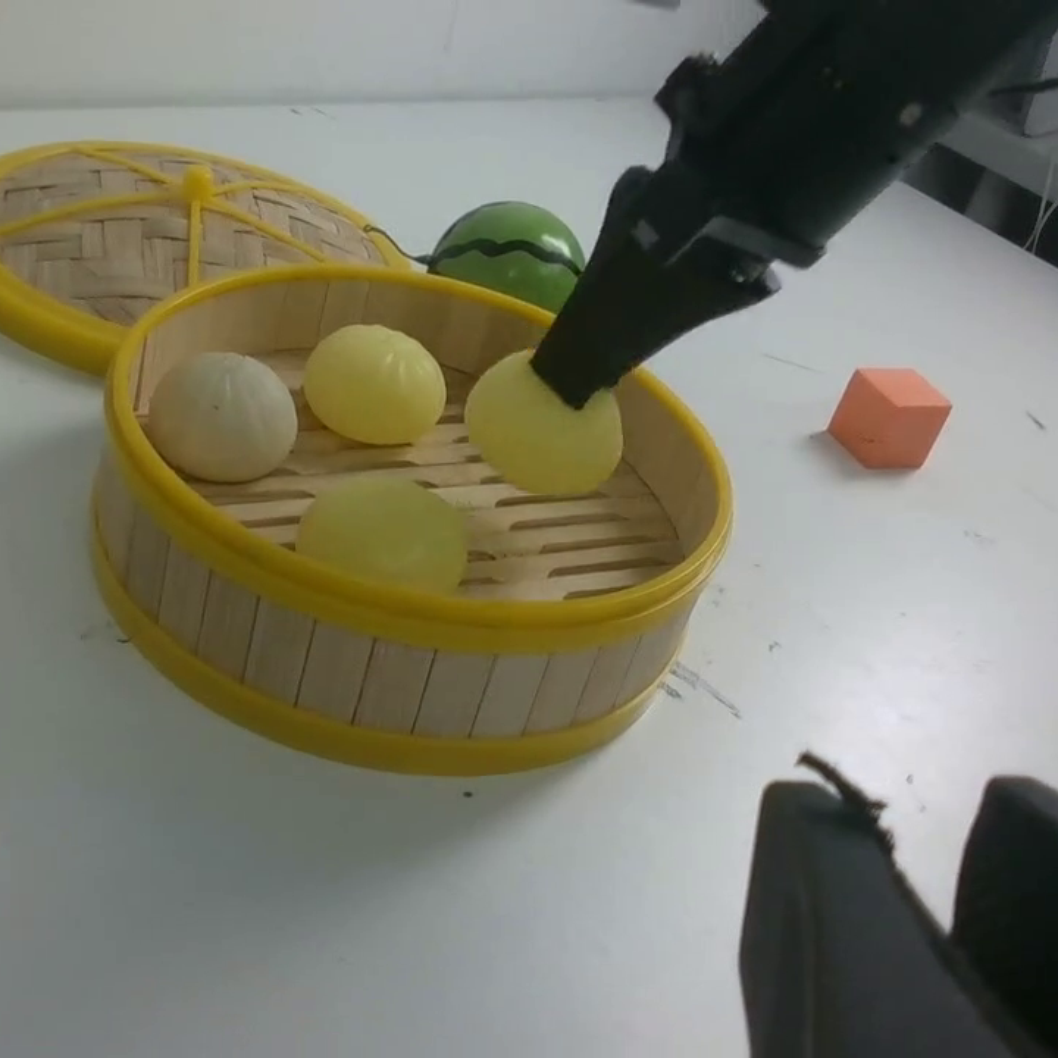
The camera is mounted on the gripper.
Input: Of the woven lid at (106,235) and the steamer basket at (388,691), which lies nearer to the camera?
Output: The steamer basket, I think.
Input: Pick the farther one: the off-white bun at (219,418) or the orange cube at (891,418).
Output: The farther one is the orange cube.
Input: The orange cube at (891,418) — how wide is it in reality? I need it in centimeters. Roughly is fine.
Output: Close to 5 centimeters.
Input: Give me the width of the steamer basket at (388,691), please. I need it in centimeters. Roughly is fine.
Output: Approximately 19 centimeters.
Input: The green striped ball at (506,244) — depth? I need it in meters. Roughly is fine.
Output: Roughly 0.57 meters.
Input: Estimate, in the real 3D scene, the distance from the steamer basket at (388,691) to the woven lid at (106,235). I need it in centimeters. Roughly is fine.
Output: ~29 centimeters
